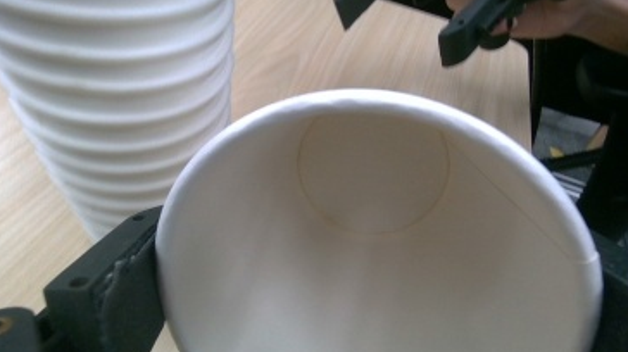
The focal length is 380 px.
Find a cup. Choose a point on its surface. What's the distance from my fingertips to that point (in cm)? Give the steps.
Where the fingertips would meet: pixel (337, 221), depth ≈ 11.4 cm
Cup: pixel (380, 256), depth ≈ 12.8 cm
Forward = object depth − fingertip depth = 12.8 − 11.4 = 1.4 cm
Right of the fingertips ≈ 1.6 cm
Down from the fingertips ≈ 1.3 cm
Straight-line distance = √(forward² + right² + down²) = √(1.4² + 1.6² + 1.3²) = 2.5 cm
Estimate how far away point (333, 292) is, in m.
0.113
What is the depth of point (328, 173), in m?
0.136
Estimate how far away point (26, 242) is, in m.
0.214
